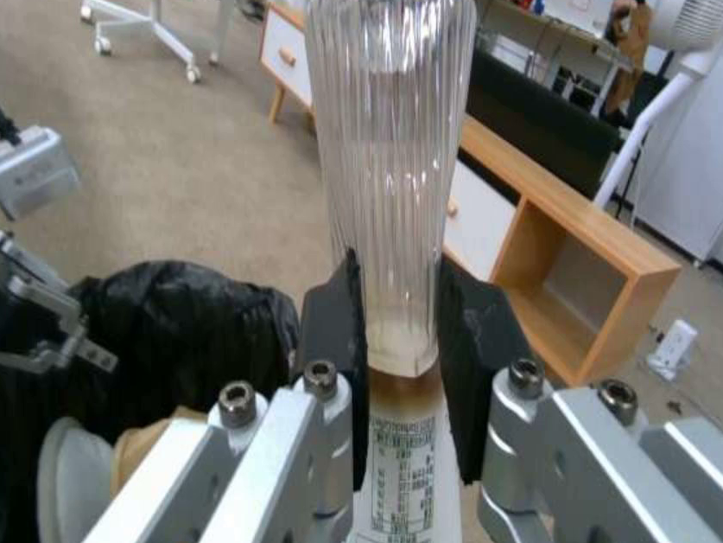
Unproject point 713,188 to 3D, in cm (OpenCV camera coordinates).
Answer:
(254.0, -45.0, 303.4)

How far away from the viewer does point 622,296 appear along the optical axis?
34.63 inches

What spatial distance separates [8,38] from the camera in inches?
63.04

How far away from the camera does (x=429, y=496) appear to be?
4.85 inches

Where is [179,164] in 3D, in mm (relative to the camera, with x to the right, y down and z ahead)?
(-603, -264, 1391)

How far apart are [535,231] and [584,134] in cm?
32.0

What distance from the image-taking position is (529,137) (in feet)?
4.610

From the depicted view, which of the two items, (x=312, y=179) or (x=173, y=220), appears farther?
(x=312, y=179)

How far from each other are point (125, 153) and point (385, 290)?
1.438 m

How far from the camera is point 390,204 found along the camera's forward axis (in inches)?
4.51

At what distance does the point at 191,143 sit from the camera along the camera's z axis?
153.6cm

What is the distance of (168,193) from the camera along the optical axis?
1.244m

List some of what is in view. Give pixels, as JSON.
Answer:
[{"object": "bottle", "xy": [388, 148]}]

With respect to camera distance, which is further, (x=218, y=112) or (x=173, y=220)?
(x=218, y=112)

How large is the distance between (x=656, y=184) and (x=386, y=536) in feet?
12.915

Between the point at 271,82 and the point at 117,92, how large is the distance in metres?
1.008

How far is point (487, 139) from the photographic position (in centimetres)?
136.6

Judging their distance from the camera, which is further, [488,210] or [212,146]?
[212,146]
